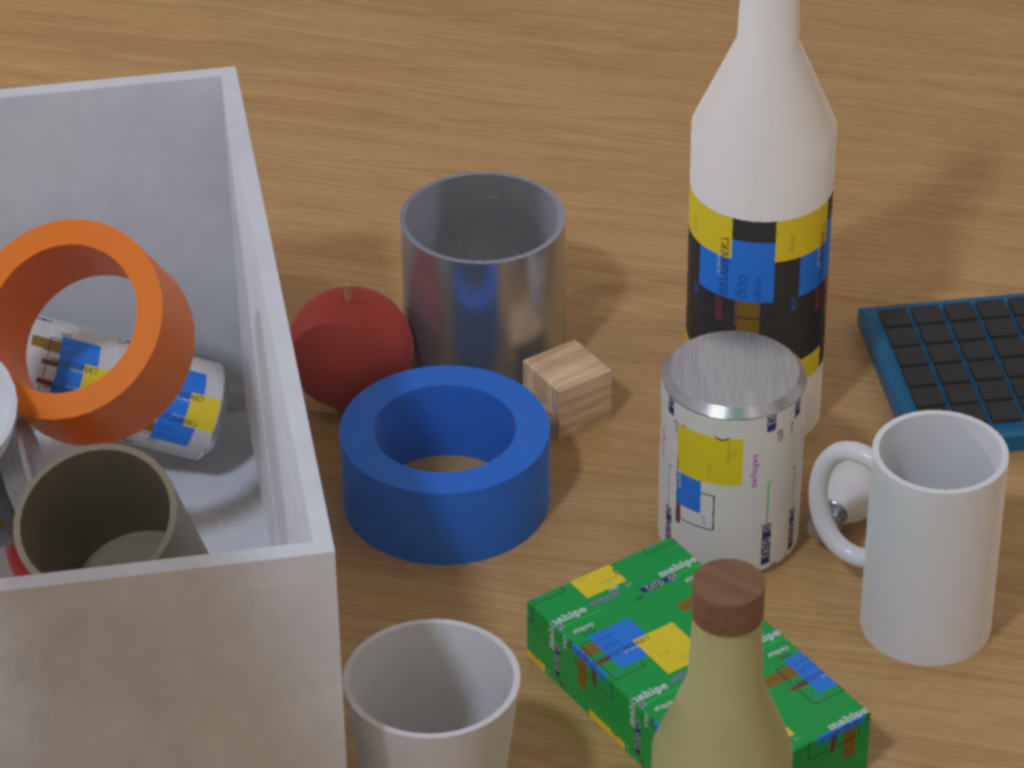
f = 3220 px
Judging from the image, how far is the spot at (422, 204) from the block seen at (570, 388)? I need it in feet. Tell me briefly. Close to 0.5 feet.
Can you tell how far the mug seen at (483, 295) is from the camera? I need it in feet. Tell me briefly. 5.7 feet, roughly.
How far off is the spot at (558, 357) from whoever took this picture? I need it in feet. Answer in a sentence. That's 5.8 feet.
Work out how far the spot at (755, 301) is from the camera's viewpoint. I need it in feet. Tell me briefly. 5.6 feet.
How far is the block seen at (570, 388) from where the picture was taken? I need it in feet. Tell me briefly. Depth: 5.8 feet.
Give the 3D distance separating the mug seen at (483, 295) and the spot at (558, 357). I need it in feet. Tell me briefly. Around 0.2 feet.
